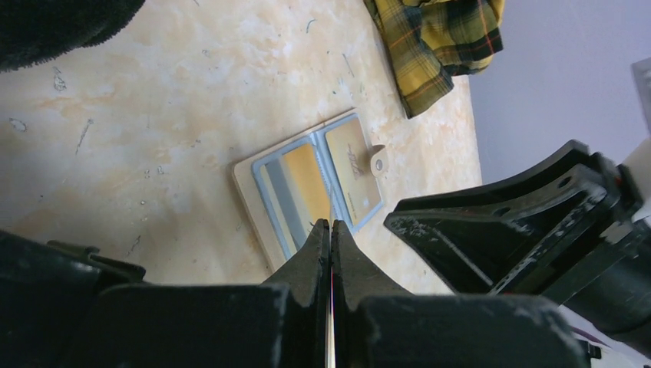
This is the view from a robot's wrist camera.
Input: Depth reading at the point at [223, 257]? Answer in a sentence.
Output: The point at [223, 257] has a depth from the camera of 20.1 centimetres.
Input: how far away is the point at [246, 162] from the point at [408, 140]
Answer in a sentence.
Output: The point at [408, 140] and the point at [246, 162] are 24.1 centimetres apart.
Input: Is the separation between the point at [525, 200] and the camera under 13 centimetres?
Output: No.
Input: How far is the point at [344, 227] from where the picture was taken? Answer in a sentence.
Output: The picture puts the point at [344, 227] at a depth of 13.1 centimetres.
